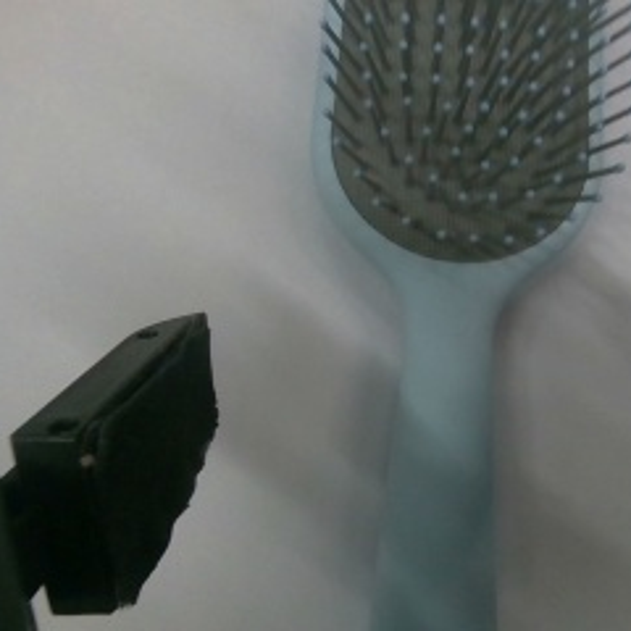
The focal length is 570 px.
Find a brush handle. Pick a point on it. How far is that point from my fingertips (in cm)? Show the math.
Where the fingertips would meet: pixel (430, 358), depth ~ 11.2 cm
Brush handle: pixel (435, 582), depth ~ 10.6 cm
Ahead = object depth - fingertip depth = 10.6 - 11.2 = -0.6 cm
Right of the fingertips ~ 0.0 cm
Down from the fingertips ~ 4.1 cm
Distance = sqrt(ahead**2 + right**2 + down**2) = sqrt((-0.6)**2 + 0.0**2 + 4.1**2) = 4.1 cm
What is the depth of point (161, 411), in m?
0.07
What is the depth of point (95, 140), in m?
0.15
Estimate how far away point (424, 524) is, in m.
0.11
